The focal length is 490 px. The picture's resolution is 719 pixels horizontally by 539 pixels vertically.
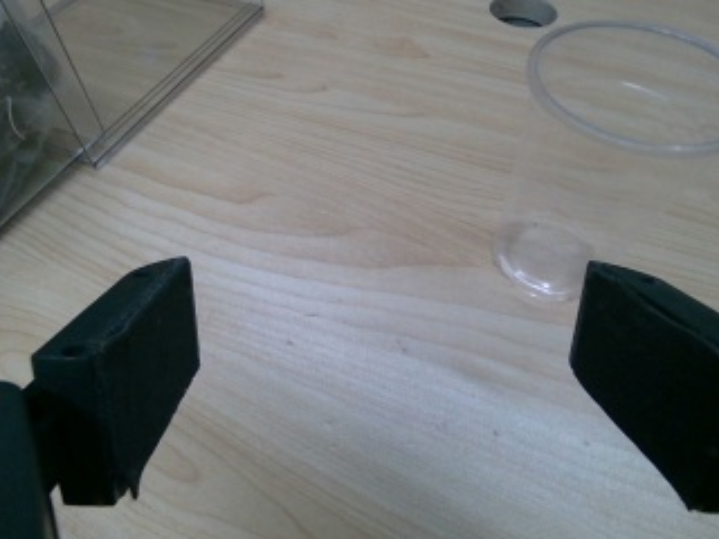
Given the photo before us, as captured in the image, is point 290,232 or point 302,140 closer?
point 290,232

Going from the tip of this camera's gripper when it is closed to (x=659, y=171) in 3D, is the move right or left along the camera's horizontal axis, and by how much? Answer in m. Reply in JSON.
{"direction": "right", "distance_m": 0.084}

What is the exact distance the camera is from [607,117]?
0.198 m

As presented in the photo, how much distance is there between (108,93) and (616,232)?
28.5 cm

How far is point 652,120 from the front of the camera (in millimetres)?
191

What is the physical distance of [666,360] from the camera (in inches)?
2.96

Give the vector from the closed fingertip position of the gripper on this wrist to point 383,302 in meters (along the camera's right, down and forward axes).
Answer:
(0.005, 0.008, 0.103)

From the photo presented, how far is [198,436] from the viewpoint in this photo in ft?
0.589

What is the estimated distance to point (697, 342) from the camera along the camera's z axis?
69mm

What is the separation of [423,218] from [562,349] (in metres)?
0.088

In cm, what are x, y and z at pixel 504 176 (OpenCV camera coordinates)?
(7.7, -5.0, 26.4)

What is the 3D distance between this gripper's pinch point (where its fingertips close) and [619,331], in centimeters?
4.8

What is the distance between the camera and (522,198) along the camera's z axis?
7.64 inches

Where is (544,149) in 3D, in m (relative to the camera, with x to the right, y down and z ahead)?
(0.063, -0.041, 0.169)

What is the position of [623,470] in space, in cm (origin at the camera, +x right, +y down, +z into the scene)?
(9.4, 7.2, 17.7)

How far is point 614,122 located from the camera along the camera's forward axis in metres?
0.199

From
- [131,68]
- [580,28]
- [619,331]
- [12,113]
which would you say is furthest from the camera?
[131,68]

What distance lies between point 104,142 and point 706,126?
27.7 cm

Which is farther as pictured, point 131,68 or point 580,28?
point 131,68

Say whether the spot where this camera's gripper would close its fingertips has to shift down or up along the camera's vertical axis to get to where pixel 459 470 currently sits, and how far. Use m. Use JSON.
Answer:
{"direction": "down", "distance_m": 0.065}

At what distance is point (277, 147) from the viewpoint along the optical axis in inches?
10.81

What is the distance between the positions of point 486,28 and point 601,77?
0.194 meters

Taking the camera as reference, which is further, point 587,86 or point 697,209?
point 697,209

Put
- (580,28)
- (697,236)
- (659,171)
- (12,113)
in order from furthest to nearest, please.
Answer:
(697,236)
(12,113)
(580,28)
(659,171)

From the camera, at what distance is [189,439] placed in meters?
0.179

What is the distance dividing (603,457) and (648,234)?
11.8 centimetres

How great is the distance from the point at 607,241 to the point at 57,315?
0.745ft
